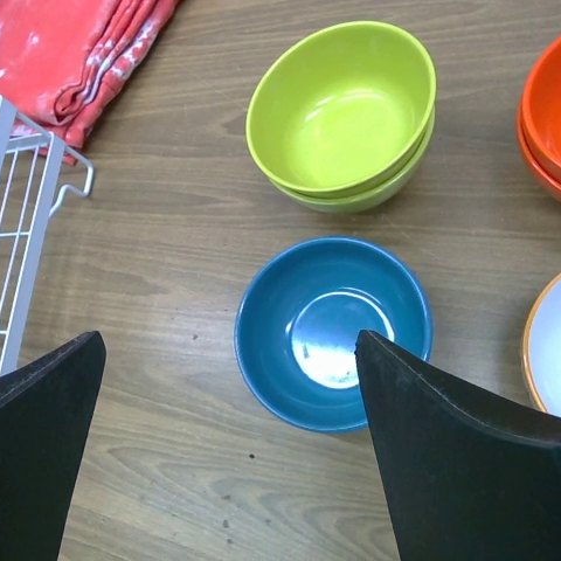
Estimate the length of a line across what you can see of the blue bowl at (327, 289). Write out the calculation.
Physical size ≈ 11.6 cm
Edge pixels: (263, 404), (394, 257)
Size in pixels = √((394 − 263)² + (404 − 257)²) = 197 px
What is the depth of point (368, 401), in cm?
13.4
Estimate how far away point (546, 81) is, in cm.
24.3
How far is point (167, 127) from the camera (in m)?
0.42
